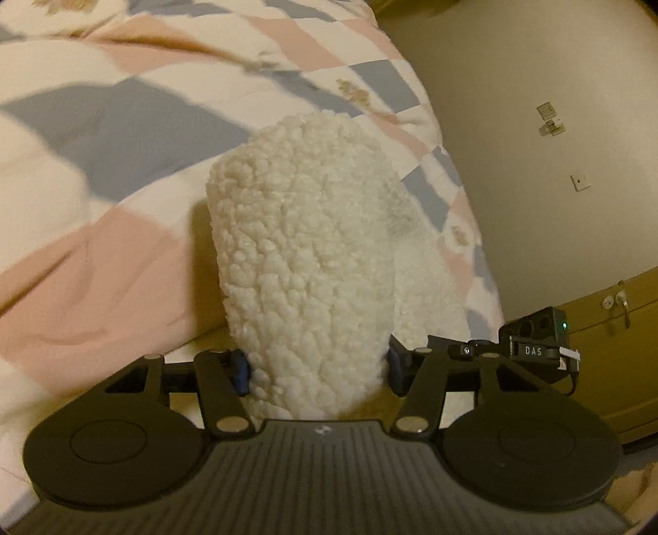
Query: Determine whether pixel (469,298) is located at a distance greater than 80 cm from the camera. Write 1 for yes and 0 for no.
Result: 0
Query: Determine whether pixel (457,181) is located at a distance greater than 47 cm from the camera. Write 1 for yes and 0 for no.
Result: 1
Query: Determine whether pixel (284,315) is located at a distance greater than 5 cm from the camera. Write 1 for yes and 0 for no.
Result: 1
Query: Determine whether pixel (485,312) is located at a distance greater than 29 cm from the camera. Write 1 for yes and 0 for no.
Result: 1
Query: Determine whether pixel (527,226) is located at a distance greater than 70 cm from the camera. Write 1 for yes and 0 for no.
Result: 1
